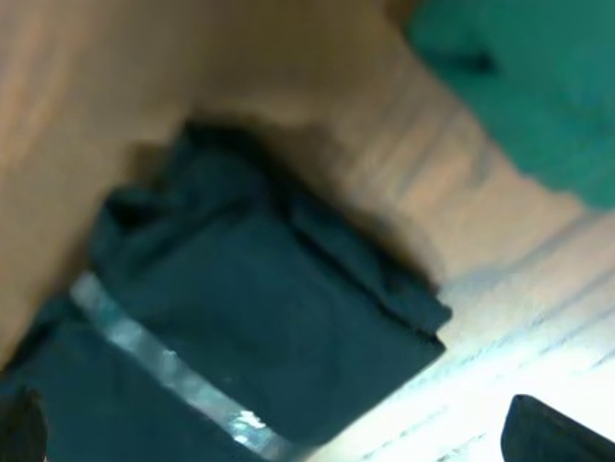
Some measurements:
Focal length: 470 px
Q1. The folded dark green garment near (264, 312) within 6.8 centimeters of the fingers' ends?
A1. No

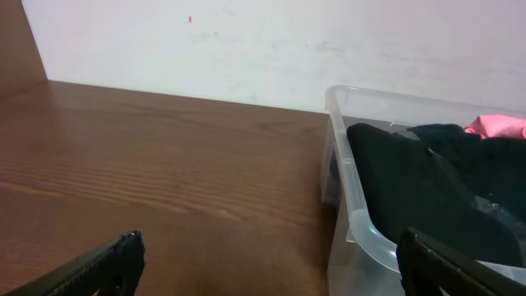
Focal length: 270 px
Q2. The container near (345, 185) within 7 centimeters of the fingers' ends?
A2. No

